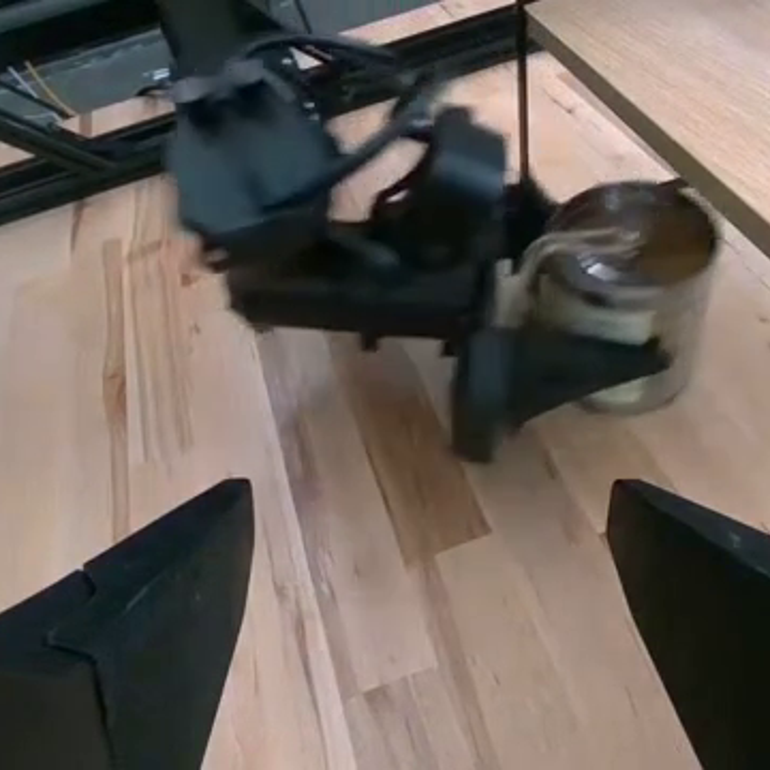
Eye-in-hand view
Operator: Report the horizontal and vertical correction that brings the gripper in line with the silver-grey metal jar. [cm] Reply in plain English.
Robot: Centering the claw on the silver-grey metal jar means moving it 10.1 centimetres right and 0.2 centimetres up.
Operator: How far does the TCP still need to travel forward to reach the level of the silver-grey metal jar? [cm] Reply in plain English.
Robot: Along the gripper's pointing direction, the silver-grey metal jar lies ahead of the fingertips by 21.9 centimetres.
